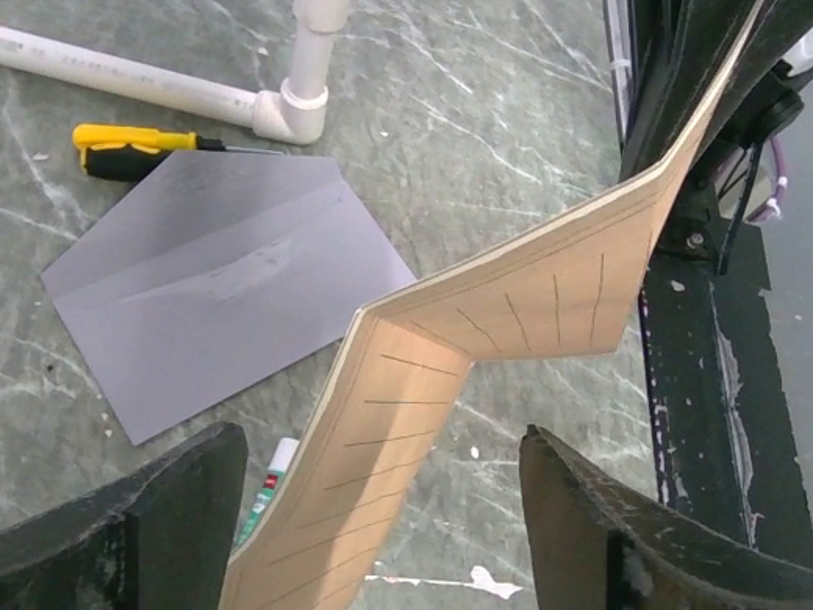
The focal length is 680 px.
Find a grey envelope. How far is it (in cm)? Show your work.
Position in the image: (218, 287)
Endpoints: (79, 346), (352, 191)
Size in the image = sqrt((352 - 79)^2 + (346 - 191)^2) = 314 px
True size ≈ 22.0 cm
Depth = focal length * true size / size in the image = 680 * 22.0 / 314 = 47.6 cm
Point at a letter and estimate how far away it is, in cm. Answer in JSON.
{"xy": [497, 297], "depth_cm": 15.1}
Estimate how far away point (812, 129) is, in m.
0.674
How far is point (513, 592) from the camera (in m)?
0.417
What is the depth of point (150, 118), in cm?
49.5
